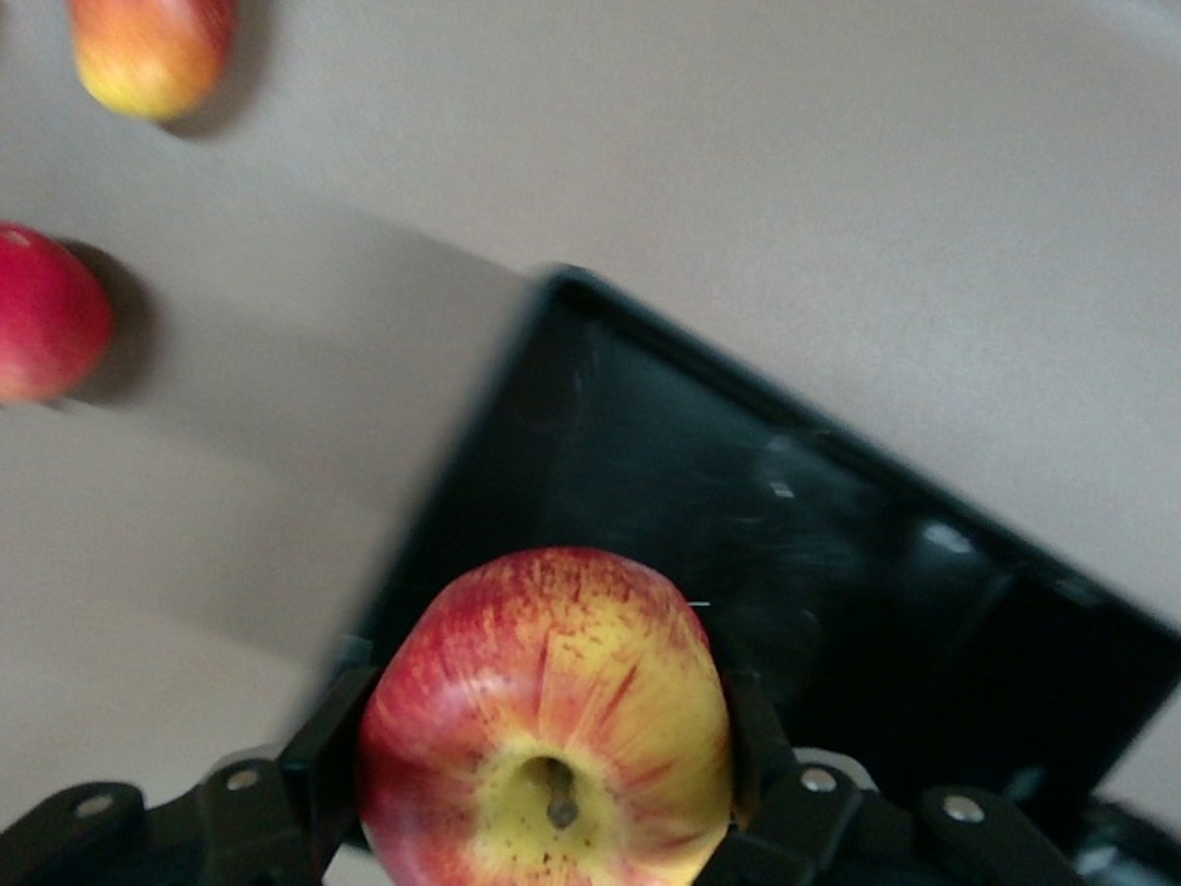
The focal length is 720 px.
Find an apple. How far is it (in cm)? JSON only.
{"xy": [545, 720], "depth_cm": 12.1}
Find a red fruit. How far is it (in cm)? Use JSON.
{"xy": [47, 314], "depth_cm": 30.7}
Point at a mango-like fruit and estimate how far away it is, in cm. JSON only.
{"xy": [150, 54], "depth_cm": 29.3}
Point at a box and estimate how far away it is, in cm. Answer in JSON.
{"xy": [814, 571], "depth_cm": 41.6}
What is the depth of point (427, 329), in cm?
37.4
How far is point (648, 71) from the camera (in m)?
0.348
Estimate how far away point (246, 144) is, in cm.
34.5
